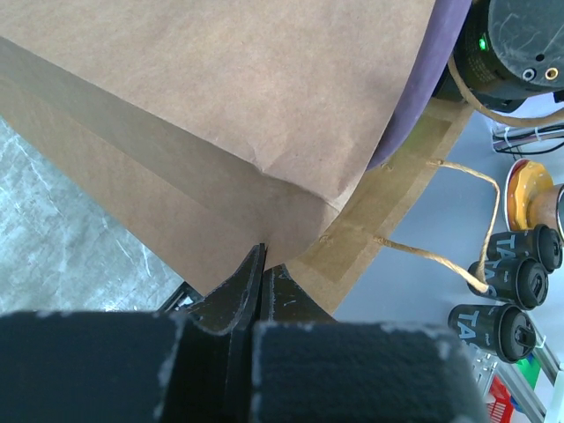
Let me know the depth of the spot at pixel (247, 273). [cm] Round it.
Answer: 11 centimetres
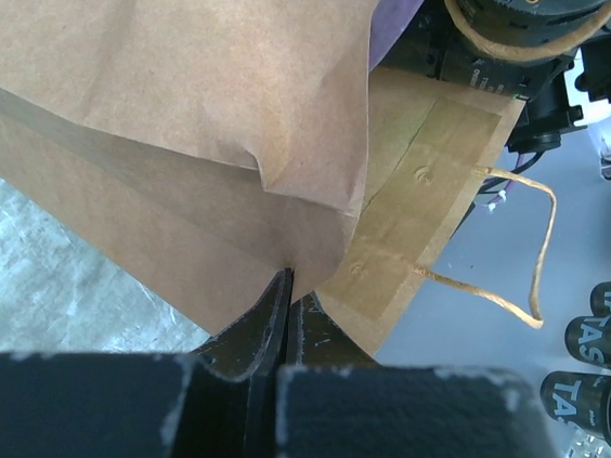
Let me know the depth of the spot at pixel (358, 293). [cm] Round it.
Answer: 21 centimetres
